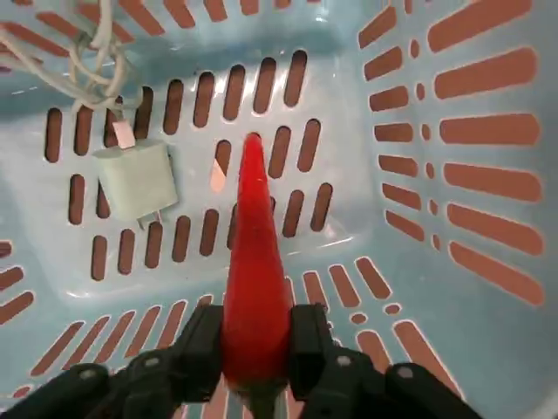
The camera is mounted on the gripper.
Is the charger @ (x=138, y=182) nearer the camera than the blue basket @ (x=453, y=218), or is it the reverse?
The blue basket
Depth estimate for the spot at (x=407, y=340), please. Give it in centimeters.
16.5 centimeters
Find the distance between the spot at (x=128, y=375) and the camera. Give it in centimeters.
9.5 centimeters
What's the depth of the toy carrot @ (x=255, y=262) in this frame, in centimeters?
14.1 centimeters
